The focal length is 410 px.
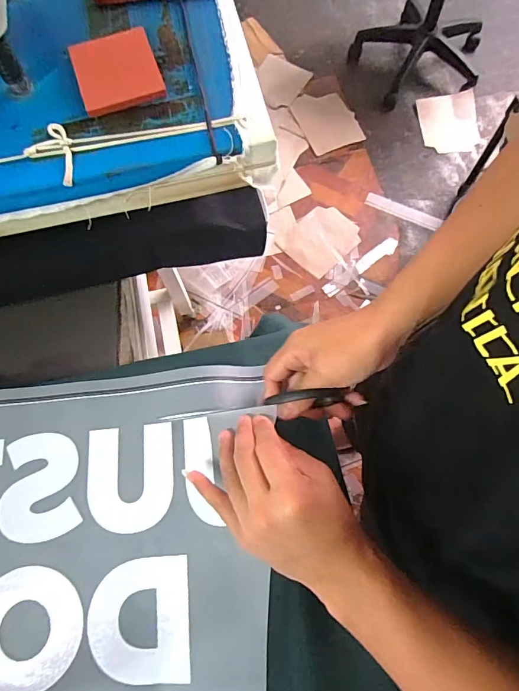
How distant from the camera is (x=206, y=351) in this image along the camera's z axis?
0.436 metres

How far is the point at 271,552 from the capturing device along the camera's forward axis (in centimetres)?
29.7

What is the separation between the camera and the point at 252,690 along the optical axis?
32.9 cm

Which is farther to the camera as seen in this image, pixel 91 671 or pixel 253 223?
pixel 253 223

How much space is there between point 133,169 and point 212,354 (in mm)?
189

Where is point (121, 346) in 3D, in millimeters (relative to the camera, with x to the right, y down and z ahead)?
(-181, 2, 543)

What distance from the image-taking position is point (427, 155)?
1578 millimetres

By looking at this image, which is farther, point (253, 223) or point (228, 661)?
point (253, 223)

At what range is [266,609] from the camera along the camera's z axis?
1.156 feet

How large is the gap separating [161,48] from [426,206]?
4.281 ft

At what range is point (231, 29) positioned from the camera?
418 mm

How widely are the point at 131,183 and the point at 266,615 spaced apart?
398mm

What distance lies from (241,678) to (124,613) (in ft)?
0.367

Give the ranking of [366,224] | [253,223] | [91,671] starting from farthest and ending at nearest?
[366,224] > [253,223] > [91,671]

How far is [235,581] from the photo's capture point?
36.1 centimetres

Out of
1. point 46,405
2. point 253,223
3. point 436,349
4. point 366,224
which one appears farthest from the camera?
point 366,224

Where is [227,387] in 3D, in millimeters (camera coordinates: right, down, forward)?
(-32, 42, 416)

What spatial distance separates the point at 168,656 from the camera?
1.138 ft

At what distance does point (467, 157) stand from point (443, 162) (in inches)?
3.65

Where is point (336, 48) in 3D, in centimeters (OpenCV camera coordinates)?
(32.3, -124.5, 173.1)

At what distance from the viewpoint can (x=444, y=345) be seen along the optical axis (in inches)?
11.88

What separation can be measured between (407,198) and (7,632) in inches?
62.92

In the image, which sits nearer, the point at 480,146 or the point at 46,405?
the point at 46,405
